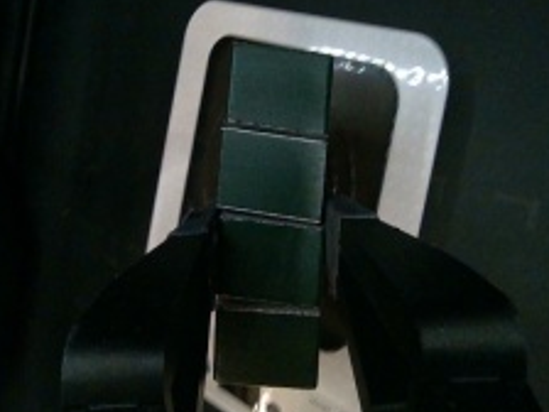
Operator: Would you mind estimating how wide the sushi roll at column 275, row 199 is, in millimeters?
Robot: Around 35 millimeters across.
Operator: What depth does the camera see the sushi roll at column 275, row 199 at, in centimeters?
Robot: That's 13.0 centimeters.
